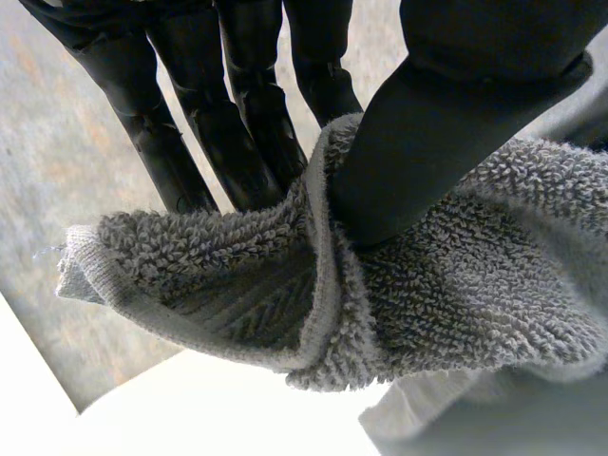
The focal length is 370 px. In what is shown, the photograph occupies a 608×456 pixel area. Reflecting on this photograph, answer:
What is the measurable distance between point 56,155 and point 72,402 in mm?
456

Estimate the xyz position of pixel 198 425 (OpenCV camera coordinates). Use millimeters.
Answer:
(-145, 264, 503)

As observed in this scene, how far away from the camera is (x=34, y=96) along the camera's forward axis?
2.126 feet

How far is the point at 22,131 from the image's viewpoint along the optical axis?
2.121 ft

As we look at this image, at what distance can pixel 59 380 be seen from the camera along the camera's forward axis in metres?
0.685

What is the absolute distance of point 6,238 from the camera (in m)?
0.650

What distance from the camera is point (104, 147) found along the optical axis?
0.684 meters

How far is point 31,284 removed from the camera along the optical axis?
0.666 meters

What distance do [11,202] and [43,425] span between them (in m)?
0.377

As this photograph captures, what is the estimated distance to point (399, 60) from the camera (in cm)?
83.6

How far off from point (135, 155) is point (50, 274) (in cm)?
26.5

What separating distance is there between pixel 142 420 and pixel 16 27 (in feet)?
2.257

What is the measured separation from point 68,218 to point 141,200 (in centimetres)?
12.8

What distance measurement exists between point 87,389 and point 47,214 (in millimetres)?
337

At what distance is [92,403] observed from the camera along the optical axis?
702 millimetres

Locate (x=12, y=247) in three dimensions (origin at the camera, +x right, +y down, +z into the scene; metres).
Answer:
(-0.517, 0.029, 0.654)

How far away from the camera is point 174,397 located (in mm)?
595

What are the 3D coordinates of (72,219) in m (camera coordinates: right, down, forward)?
(-0.425, -0.021, 0.677)
